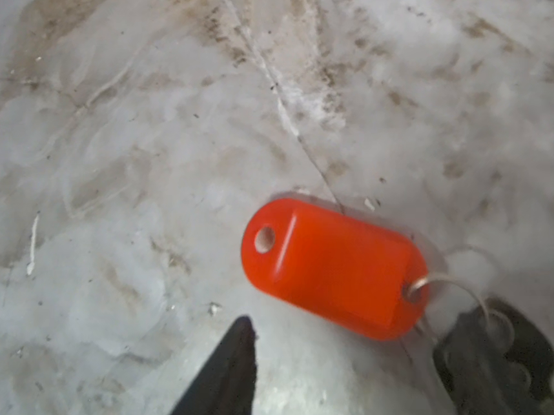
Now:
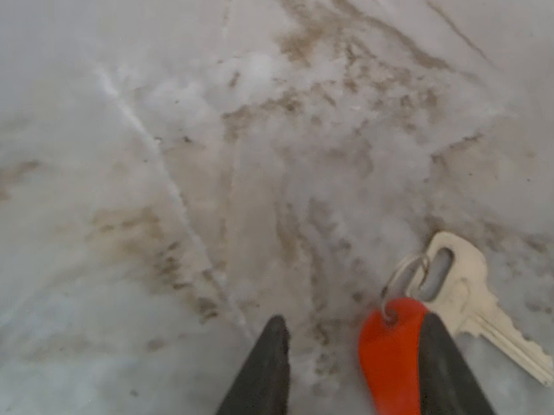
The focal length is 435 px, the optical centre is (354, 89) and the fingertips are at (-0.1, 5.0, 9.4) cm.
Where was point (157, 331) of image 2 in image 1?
[207, 72]
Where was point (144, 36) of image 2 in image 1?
out of view
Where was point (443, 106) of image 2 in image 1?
out of view
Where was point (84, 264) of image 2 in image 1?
[165, 27]
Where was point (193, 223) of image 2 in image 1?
out of view
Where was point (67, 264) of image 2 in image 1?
[156, 28]
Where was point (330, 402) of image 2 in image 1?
[337, 137]
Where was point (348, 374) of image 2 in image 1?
[353, 113]
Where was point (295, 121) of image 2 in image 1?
out of view
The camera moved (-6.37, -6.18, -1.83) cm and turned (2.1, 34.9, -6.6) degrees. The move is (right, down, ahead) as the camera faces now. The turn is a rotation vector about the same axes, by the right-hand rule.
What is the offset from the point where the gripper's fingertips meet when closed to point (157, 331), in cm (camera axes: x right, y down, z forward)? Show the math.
Match in image 1: (207, 72)
Lens distortion: small
Corrected for the turn = (207, 72) rotated by (-2.1, -34.9, 6.6) degrees = (-229, 35)
Shift in x = -229 − 157 = -386 px
Pixels from centre = -229 − 354 = -583 px
Depth = (focal length × move right − pixels from centre × move ahead) ÷ shift = (435 × (-6.37) − (-583) × (-1.83)) ÷ (-386) = (-2770.95 − 1066.89) ÷ (-386) = -3837.84 ÷ (-386) = 9.9 cm
Right of the camera ≈ -4.5 cm
Down from the camera ≈ 5.2 cm
From the fingertips = (right, down, depth) − fingertips = (-4.5, 5.2, 9.9) − (-0.1, 5.0, 9.4) = (-4.4, 0.2, 0.5) cm
Would closing now pinch that exact spot? maybe
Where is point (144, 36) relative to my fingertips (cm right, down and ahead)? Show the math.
Match in image 1: out of view, so can't triangulate
Estimated depth ≈ 10.7 cm
Right of the camera = (x − centre x) × depth ÷ focal length = (144 − 354) × 10.7 ÷ 435 = -5.2 cm
Down from the camera = (y − centre y) × depth ÷ focal length = (36 − 89) × 10.7 ÷ 435 = -1.3 cm
From the fingertips = (right, down, depth) − fingertips = (-5.2, -1.3, 10.7) − (-0.1, 5.0, 9.4) = (-5.1, -6.3, 1.3) cm
Would closing now pinch that exact spot? no
